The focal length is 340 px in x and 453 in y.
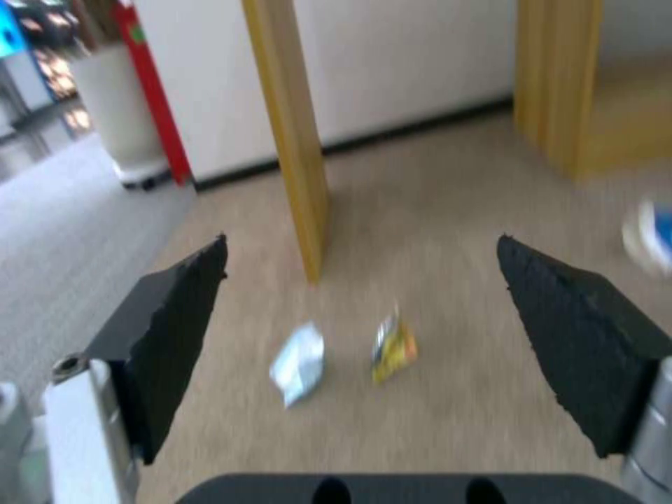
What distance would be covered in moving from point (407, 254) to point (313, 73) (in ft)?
2.292

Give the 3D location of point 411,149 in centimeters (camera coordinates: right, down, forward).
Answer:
(26.4, -26.6, 116.4)

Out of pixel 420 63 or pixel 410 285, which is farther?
pixel 420 63

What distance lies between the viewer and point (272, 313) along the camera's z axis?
29.33 inches

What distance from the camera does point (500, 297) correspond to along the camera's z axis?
615mm

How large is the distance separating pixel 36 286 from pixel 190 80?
2.495ft

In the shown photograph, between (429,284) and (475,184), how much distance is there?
1.144 feet

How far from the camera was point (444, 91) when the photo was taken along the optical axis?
3.932 ft

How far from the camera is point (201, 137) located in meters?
1.302

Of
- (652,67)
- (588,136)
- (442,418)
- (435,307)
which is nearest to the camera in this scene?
(442,418)

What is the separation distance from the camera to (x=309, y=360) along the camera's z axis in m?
0.542

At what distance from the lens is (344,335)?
64.6 cm

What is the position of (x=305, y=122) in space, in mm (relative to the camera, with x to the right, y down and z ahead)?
(-77, -246, 854)

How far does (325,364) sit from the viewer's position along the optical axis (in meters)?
0.610

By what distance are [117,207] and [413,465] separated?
1.602m

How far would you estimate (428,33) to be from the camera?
113.5 centimetres

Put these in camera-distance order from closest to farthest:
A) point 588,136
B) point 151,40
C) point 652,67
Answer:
point 588,136 → point 652,67 → point 151,40

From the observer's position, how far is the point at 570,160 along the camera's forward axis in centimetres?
80.9

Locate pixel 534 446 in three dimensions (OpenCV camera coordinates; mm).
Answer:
(258, 190, 431)

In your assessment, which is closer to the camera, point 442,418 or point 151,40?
point 442,418

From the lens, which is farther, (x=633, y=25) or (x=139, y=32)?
(x=139, y=32)

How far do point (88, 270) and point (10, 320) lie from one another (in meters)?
0.224

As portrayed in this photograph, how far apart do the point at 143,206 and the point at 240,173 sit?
0.489 meters
